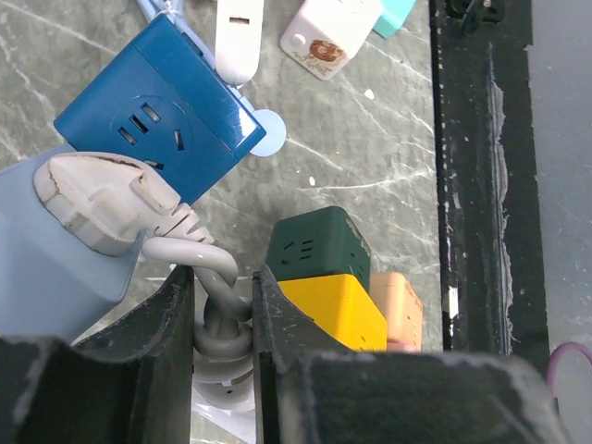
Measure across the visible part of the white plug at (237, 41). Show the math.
True span ~ 1.6 cm
Endpoints: (216, 41), (260, 43)
Span in the image = sqrt((260 - 216)**2 + (43 - 41)**2) = 44 px
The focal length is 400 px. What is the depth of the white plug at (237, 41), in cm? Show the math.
Depth = focal length * true span / span in the image = 400 * 1.6 / 44 = 14.5 cm
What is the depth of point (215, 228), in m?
0.331
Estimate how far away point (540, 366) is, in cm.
40.2
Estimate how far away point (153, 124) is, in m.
0.144
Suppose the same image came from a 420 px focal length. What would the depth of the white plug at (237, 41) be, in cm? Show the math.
Depth = focal length * true span / span in the image = 420 * 1.6 / 44 = 15.3 cm
